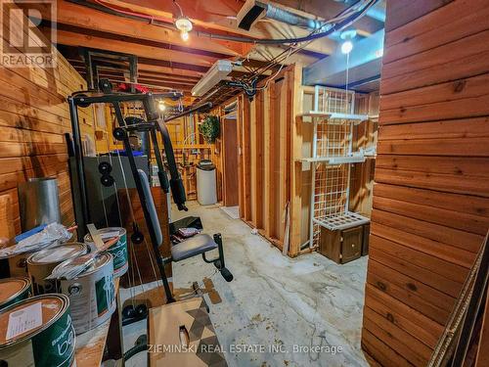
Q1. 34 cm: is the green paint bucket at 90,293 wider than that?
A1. No.

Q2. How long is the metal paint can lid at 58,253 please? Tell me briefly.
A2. The length of the metal paint can lid at 58,253 is about 16.4 cm.

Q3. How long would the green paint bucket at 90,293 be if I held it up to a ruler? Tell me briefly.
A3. Along its longest axis, the green paint bucket at 90,293 measures 20.0 cm.

